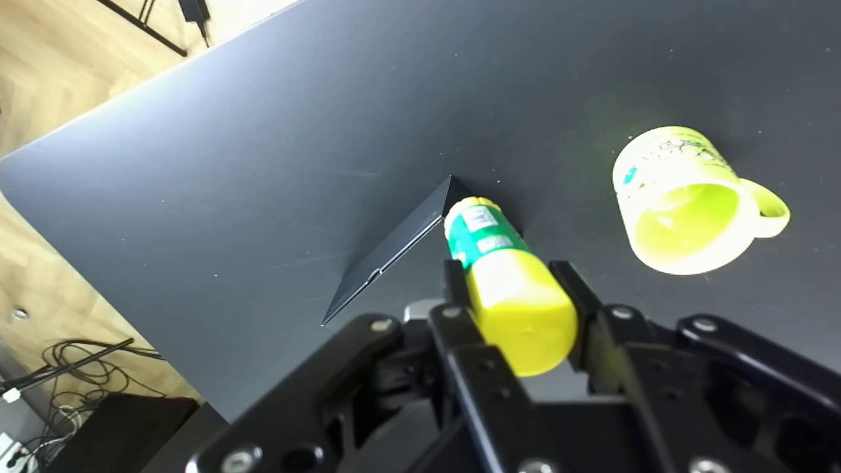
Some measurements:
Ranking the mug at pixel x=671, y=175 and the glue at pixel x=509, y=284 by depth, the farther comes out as the mug.
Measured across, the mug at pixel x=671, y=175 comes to 12.4 cm.
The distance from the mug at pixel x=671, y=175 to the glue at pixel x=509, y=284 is 26.4 cm.
